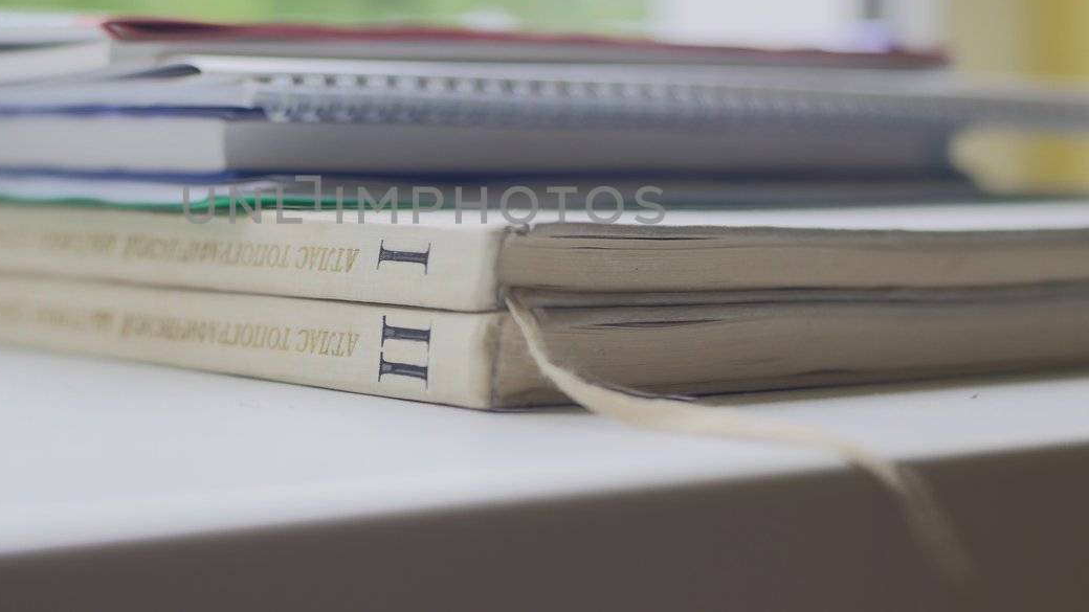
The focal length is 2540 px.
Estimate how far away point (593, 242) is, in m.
0.48
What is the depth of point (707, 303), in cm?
50.3
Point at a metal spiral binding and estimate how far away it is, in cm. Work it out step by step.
Position in the image: (623, 107)
Edges: (261, 93), (1086, 120)
Apparent size = √((1086 - 261)² + (120 - 93)²) = 825 px
Physical size ≈ 19.1 cm
Depth = focal length · physical size / apparent size = 2540 · 19.1 / 825 = 58.8 cm
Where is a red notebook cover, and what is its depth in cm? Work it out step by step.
Position in the image: (504, 43)
Edges: (102, 23), (939, 64)
Apparent size = √((939 - 102)² + (64 - 23)²) = 838 px
Physical size ≈ 19.8 cm
Depth = focal length · physical size / apparent size = 2540 · 19.8 / 838 = 60.0 cm
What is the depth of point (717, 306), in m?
0.50
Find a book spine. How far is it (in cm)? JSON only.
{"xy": [156, 323], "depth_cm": 55.8}
